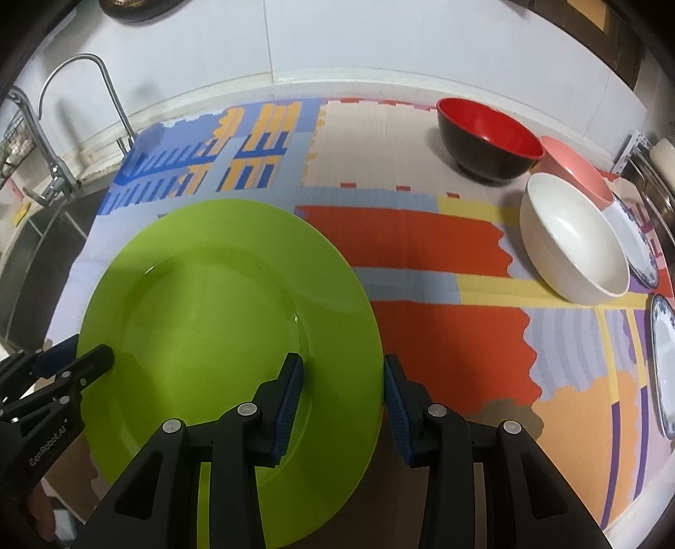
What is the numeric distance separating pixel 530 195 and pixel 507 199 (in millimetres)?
86

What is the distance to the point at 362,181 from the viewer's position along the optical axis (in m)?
0.23

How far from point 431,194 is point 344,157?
0.314 feet

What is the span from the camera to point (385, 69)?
10.75 inches

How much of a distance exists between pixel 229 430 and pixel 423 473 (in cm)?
11.2

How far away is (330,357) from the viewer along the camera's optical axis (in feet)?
0.39

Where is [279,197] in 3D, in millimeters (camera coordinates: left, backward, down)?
(55, -216, -82)

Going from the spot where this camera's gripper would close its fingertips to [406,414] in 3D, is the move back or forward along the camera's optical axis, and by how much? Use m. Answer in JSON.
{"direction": "back", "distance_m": 0.051}

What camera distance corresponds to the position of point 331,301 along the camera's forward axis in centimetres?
12.8

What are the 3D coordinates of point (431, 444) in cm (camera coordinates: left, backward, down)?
(-2.8, -6.8, 4.8)

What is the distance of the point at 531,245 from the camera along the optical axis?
0.16 m

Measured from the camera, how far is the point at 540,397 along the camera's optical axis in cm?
13.2

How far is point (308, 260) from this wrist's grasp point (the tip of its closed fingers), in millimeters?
57

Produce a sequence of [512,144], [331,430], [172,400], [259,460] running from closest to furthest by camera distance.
[259,460] → [331,430] → [172,400] → [512,144]

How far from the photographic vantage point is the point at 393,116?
28.5 centimetres

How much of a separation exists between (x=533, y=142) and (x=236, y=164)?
1.075 feet

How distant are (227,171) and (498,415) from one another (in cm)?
32.1

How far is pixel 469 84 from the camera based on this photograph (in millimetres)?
272

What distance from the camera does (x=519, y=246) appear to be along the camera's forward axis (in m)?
0.19

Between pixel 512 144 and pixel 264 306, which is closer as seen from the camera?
pixel 264 306

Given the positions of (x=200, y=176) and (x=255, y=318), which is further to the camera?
(x=200, y=176)

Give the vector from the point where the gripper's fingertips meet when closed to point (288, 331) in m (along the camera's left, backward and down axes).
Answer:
(0.029, -0.005, -0.015)

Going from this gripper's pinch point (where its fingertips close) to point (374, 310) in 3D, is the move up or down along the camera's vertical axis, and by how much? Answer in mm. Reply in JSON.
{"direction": "up", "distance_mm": 24}

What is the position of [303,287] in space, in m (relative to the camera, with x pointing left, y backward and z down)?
(0.020, -0.134, -0.002)

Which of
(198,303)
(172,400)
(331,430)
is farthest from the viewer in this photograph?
(198,303)

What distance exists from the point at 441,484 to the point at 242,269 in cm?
14.6

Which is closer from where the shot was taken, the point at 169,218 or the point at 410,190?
the point at 169,218
